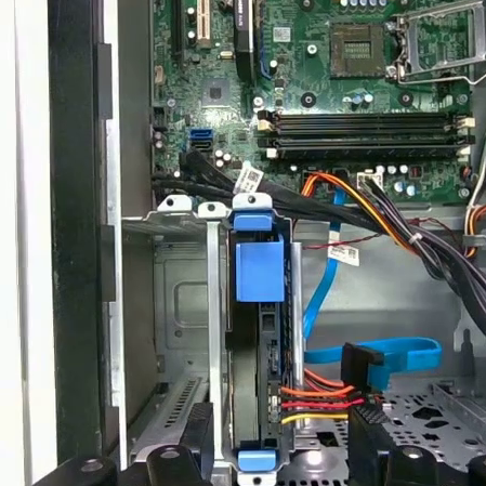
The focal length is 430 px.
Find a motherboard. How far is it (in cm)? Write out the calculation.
Position in the image: (280, 82)
Edge pixels: (154, 97), (470, 97)
Size in pixels = 470 − 154 = 316 px
Real size ≈ 24.3 cm
Distance = focal length × real size / size in pixels = 430 × 24.3 / 316 = 33.1 cm
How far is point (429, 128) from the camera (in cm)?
32.1
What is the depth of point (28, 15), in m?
0.351
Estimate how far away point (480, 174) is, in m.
0.322
